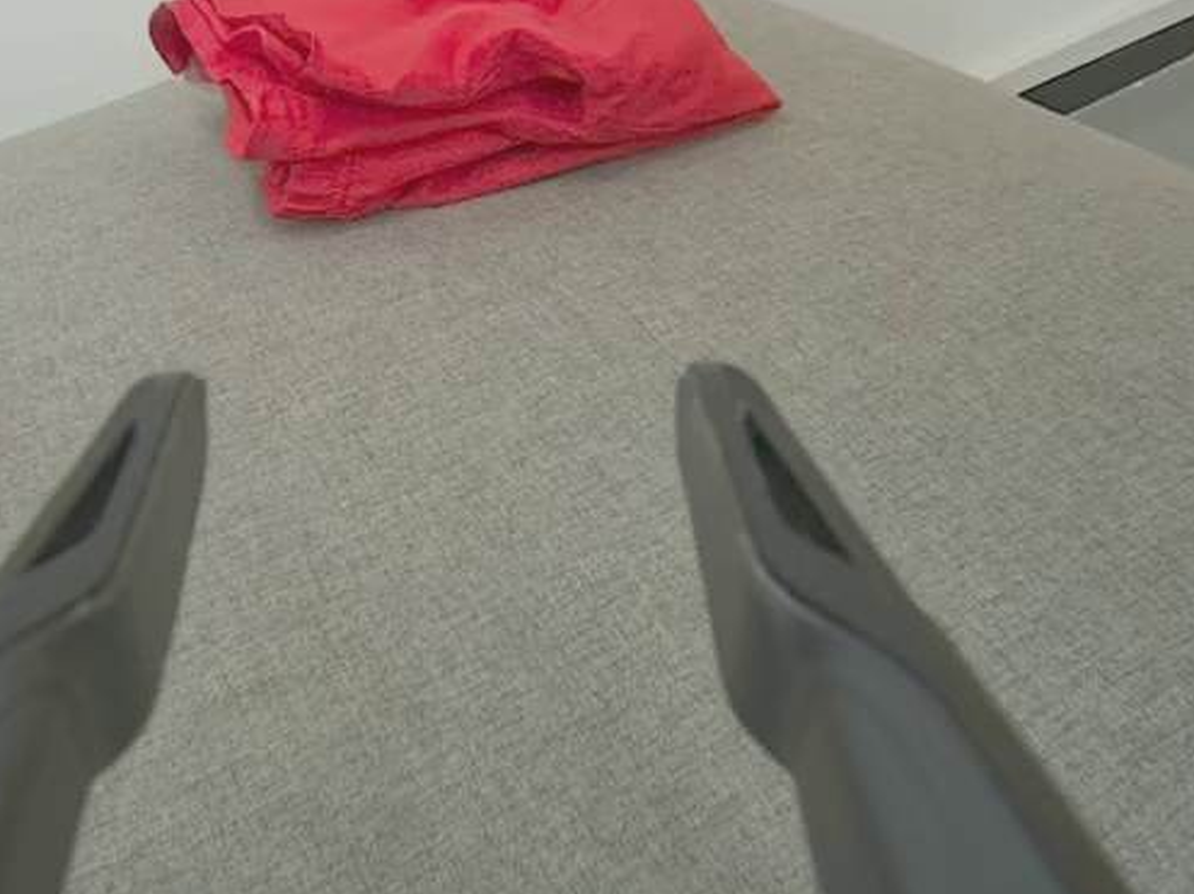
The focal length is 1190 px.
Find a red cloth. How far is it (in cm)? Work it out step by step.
Location: (443, 68)
Edge pixels: (227, 104), (705, 18)
Apparent size = sqrt((705 - 227)**2 + (104 - 18)**2) = 486 px
Real size ~ 14.1 cm
Depth = focal length * real size / apparent size = 1190 * 14.1 / 486 = 34.5 cm
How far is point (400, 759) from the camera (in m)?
0.20
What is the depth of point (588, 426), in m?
0.26
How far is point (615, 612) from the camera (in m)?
0.22
